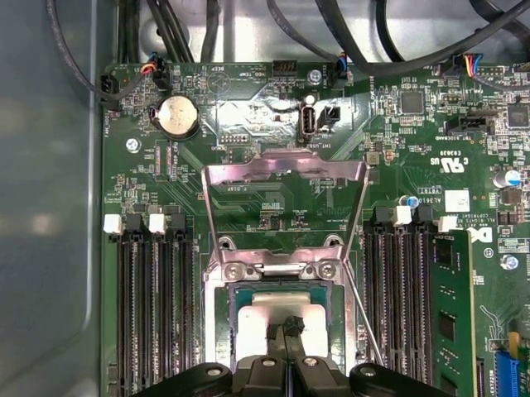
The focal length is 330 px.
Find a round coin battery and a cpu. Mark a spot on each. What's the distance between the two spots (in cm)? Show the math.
Round coin battery: at (178, 116), depth ≈ 16.5 cm
Cpu: at (257, 318), depth ≈ 15.9 cm
Offset in the image plane ≈ 10.8 cm
Depth offset = 16.5 − 15.9 = 0.6 cm
Total distance = √(offset in the image plane² + depth offset²) = √(10.8² + 0.6²) = 10.8 cm
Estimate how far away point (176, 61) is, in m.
0.183
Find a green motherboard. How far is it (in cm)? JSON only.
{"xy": [248, 198], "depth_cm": 17.0}
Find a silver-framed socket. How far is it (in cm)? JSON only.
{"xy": [217, 330], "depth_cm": 16.5}
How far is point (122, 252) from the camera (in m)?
0.163
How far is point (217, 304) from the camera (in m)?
0.165
